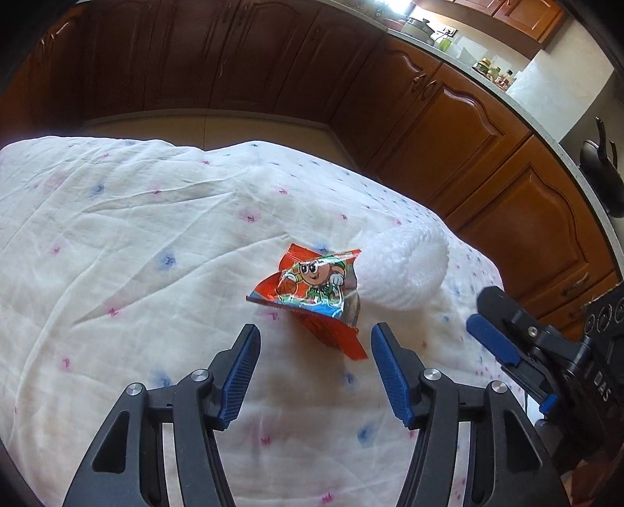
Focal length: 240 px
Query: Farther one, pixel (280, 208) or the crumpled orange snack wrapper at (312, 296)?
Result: Pixel (280, 208).
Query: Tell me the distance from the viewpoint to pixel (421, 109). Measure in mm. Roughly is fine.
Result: 721 mm.
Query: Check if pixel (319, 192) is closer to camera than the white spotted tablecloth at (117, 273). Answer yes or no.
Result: No.
